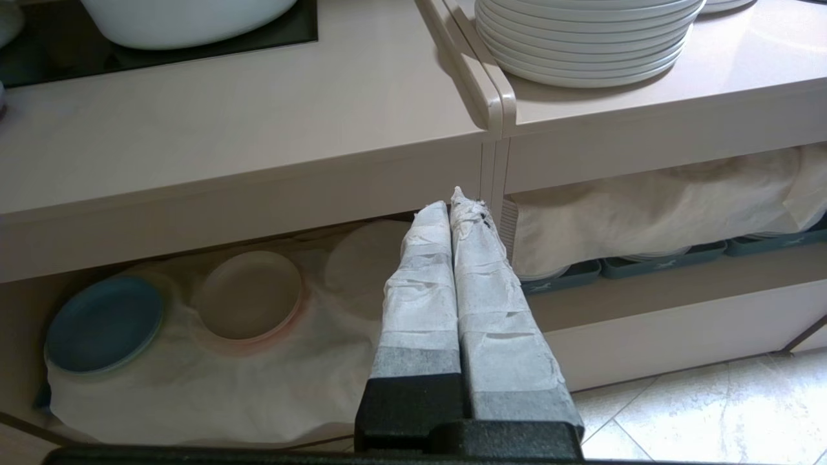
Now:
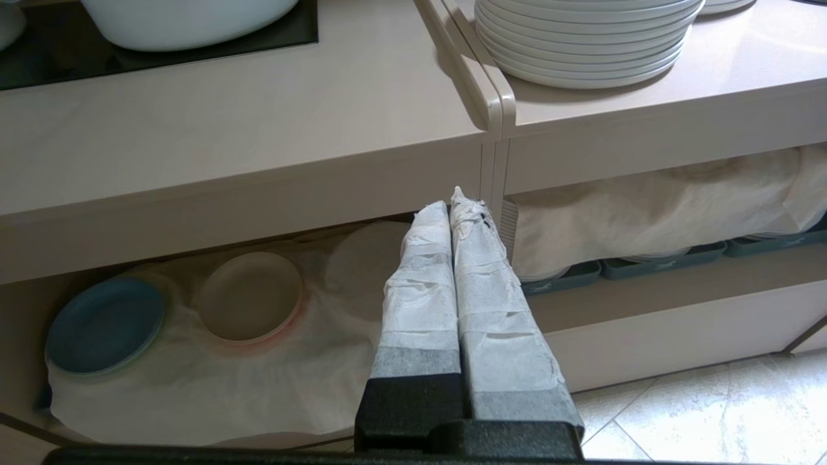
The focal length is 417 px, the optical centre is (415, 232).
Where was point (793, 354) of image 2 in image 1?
[793, 353]
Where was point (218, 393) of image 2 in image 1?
[217, 392]
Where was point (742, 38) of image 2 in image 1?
[743, 37]
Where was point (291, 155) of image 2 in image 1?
[291, 154]
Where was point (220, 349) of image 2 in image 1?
[220, 348]
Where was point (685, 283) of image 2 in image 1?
[685, 283]
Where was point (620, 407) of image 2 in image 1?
[619, 406]
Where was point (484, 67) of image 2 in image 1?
[485, 66]
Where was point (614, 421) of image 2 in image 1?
[613, 420]
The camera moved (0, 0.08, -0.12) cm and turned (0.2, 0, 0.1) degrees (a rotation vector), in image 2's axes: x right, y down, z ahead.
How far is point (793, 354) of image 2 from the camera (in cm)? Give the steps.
In image 1: (793, 353)
Lens distortion: small
With the camera's turn undone = (793, 353) rotated by (-0.2, 0, -0.1) degrees = (794, 354)
Parallax in x = 794 - 793 = 1 px, too small to triangulate
Depth by eye ≈ 111.8 cm
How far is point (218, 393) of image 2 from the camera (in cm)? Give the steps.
In image 1: (217, 392)
Lens distortion: small
With the camera's turn undone = (217, 392) rotated by (-0.2, 0, -0.1) degrees = (217, 394)
Parallax in x = 217 - 218 = -1 px, too small to triangulate
Depth by eye ≈ 73.9 cm
